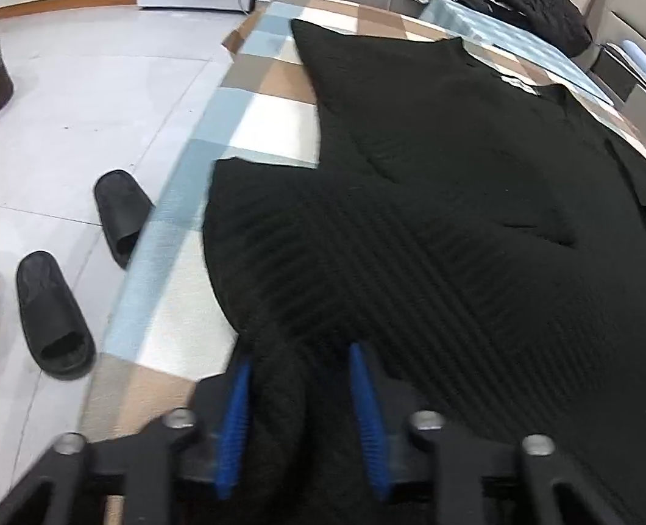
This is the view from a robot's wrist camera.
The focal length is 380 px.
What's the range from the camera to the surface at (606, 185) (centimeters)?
25.7 centimeters
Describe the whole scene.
A black garment with a ribbed texture is spread over a surface covered in blue, white and brown checks. A black gripper with blue pads reaches in from the bottom. On the left, a pair of black slippers sits on a pale tiled floor.
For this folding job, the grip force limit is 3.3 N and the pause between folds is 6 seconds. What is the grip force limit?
The grip force limit is 3.3 N.
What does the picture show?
A two-fingered gripper with blue pads is at a black garment lying on a checked surface.
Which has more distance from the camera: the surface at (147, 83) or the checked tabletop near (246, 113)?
the surface at (147, 83)
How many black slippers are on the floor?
There are two black slippers on the floor.
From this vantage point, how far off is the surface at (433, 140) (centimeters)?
21.8 centimeters
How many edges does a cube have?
Twelve edges
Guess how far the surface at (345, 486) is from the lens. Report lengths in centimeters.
9.9 centimeters
